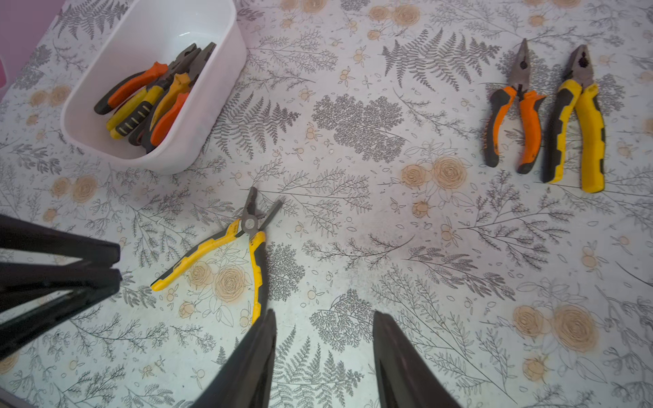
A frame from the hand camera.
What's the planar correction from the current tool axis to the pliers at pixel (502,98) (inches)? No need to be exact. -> The alignment correction needed for the pliers at pixel (502,98) in the end effector's frame is 8 in right and 3 in up.
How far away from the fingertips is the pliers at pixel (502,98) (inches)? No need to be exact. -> The fingertips are 13 in from the pliers at pixel (502,98).
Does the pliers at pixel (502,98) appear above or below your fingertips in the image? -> In the image, the pliers at pixel (502,98) is above the fingertips.
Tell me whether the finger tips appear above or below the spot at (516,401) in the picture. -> The finger tips appear above the spot at (516,401) in the picture.
